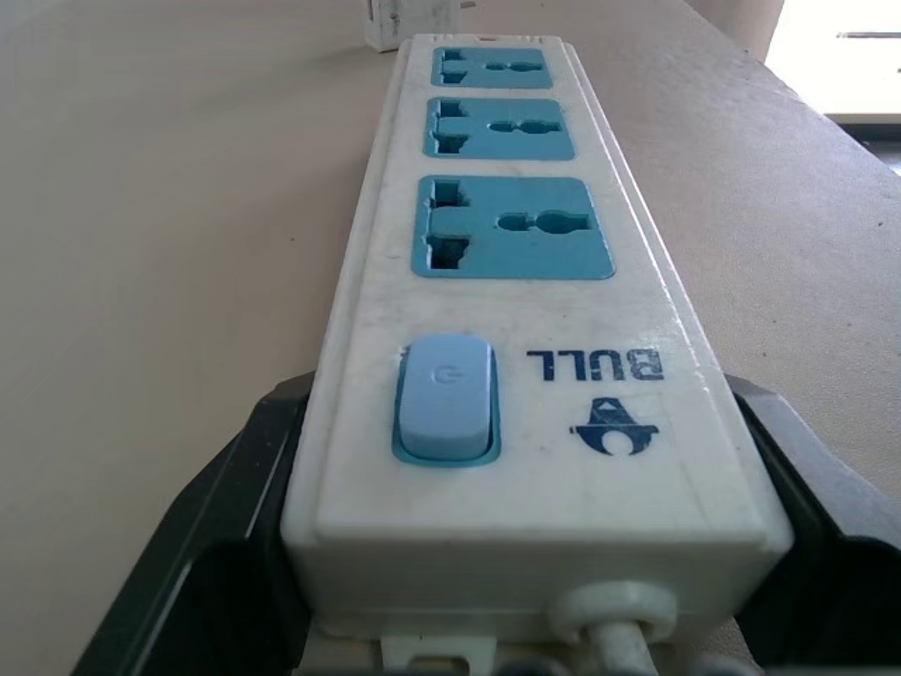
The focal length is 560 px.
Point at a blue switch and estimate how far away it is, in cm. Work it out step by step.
Location: (442, 428)
Edge pixels: (400, 399), (492, 399)
Size in the image = 492 − 400 = 92 px
Real size ≈ 1.1 cm
Distance from the camera = focal length × real size / size in the image = 560 × 1.1 / 92 = 6.7 cm
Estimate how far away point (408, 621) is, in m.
0.071
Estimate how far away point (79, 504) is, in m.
0.101
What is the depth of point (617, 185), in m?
0.107
